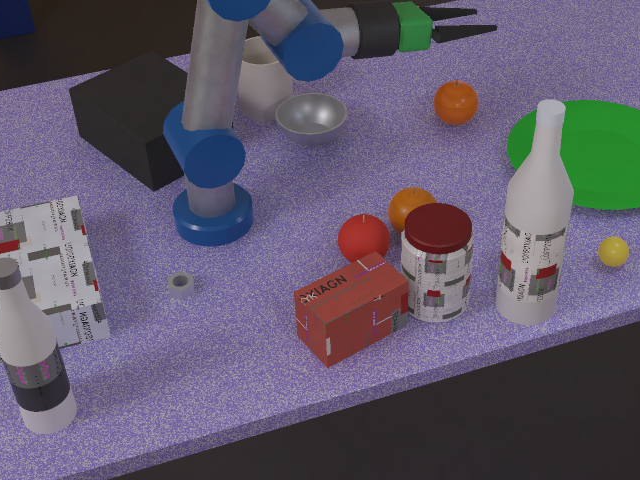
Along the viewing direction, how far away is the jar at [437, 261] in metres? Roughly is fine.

1.2 meters

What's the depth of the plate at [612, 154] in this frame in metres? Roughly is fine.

1.5 meters

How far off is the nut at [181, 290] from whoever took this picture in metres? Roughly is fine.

1.3 meters

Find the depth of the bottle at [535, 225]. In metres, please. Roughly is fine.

1.2 meters

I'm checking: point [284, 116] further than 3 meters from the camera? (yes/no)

no

